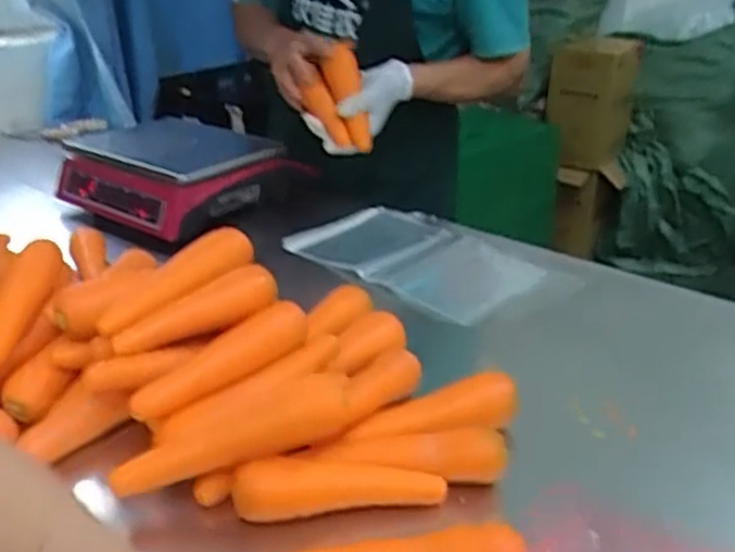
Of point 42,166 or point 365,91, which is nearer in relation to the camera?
point 365,91

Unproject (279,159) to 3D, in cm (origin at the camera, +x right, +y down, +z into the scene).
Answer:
(-14.3, -19.0, 119.7)

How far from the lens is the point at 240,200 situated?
1.182 meters

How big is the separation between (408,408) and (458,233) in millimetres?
470

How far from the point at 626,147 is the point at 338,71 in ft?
5.936

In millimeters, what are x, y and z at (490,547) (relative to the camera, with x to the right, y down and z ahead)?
(86, 191, 518)

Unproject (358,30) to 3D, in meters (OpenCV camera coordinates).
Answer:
(-0.015, -0.420, 1.261)

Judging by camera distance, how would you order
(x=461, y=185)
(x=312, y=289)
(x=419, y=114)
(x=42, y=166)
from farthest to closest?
1. (x=461, y=185)
2. (x=42, y=166)
3. (x=419, y=114)
4. (x=312, y=289)

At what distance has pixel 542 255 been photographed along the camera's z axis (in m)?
1.038

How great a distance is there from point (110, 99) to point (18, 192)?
1.797ft

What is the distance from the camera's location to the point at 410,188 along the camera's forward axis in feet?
4.940

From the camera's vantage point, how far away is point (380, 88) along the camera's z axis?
116.9cm

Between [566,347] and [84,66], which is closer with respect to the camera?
[566,347]

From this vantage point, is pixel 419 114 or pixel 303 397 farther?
pixel 419 114

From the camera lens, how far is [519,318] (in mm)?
902

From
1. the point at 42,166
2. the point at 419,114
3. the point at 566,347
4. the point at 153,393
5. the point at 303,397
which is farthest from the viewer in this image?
the point at 42,166

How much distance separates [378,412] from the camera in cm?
67.1

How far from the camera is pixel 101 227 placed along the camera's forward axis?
114.2cm

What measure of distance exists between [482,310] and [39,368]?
1.663ft

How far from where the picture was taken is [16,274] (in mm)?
787

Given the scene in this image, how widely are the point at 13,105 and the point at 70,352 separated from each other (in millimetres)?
1116

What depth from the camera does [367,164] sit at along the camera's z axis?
142.7 cm

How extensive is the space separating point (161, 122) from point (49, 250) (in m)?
0.690
